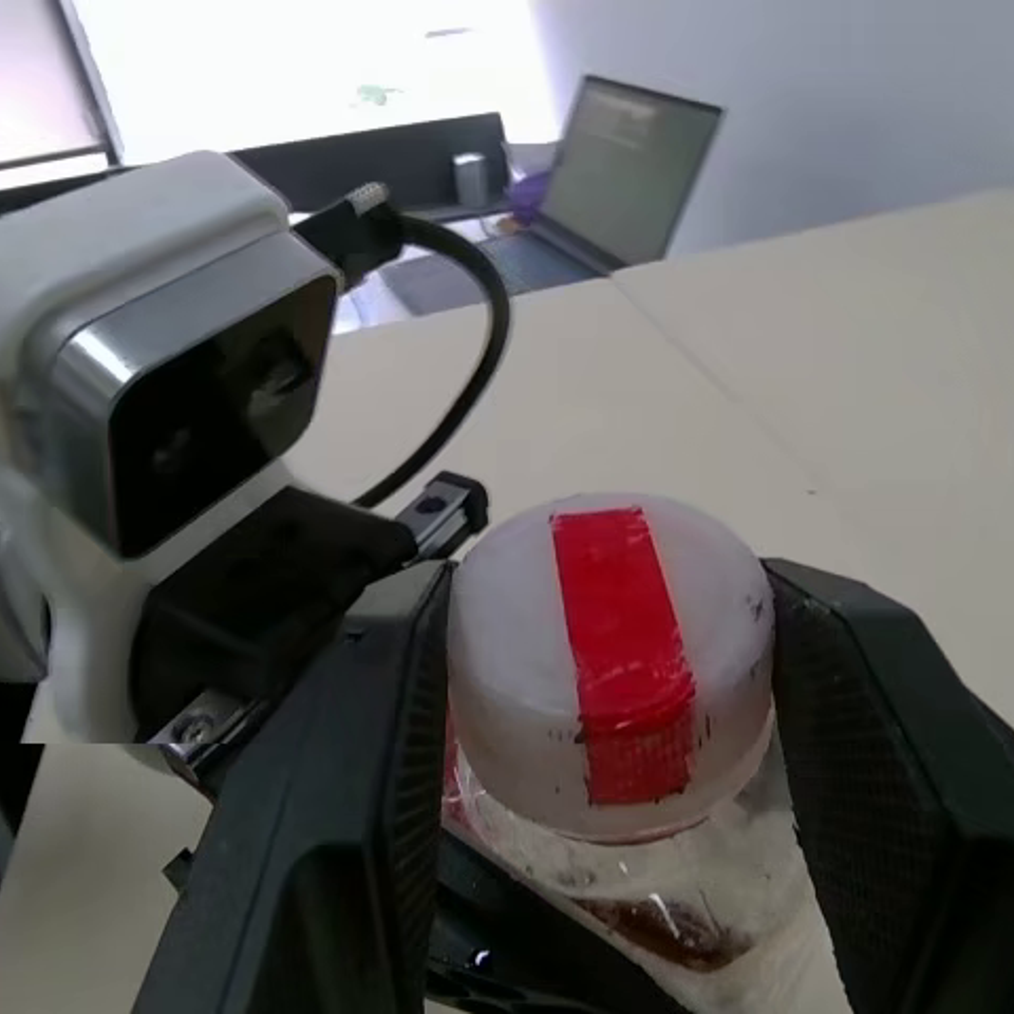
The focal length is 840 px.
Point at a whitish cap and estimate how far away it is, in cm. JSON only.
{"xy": [613, 653], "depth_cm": 8.3}
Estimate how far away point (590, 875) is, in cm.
11.2
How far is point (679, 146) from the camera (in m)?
0.904
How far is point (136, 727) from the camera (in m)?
0.155
